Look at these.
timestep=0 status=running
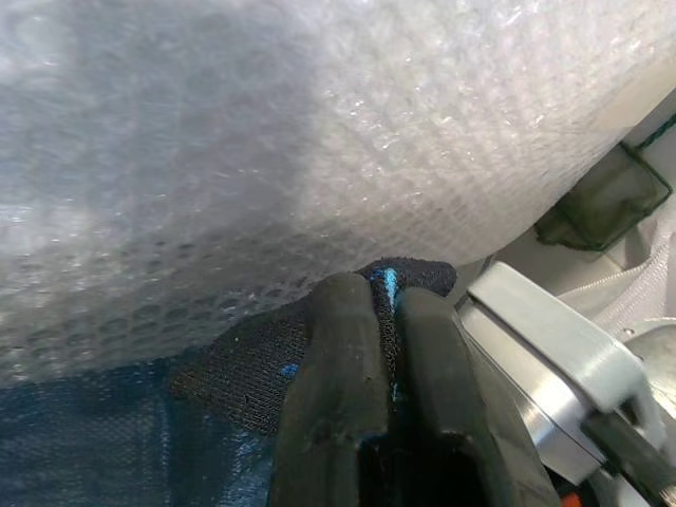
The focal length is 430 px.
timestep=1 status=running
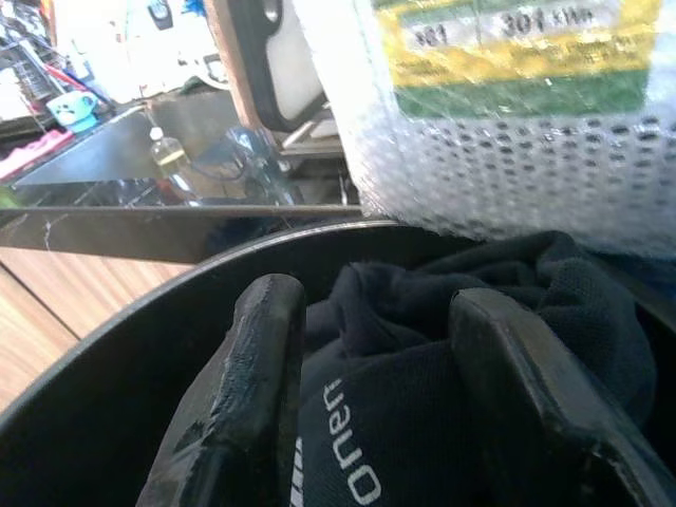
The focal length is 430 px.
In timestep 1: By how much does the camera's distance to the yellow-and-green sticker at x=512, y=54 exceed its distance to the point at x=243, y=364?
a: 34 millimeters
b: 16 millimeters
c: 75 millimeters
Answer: c
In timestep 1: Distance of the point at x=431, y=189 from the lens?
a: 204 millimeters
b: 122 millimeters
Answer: a
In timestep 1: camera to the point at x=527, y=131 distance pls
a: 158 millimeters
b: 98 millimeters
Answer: a
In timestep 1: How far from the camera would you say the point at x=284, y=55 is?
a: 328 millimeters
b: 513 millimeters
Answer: a
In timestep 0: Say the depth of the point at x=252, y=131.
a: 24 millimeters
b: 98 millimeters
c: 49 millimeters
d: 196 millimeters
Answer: b
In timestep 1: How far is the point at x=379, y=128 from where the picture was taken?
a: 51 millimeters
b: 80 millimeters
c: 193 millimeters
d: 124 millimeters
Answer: c
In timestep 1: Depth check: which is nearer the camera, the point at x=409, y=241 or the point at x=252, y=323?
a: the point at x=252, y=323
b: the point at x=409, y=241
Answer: a
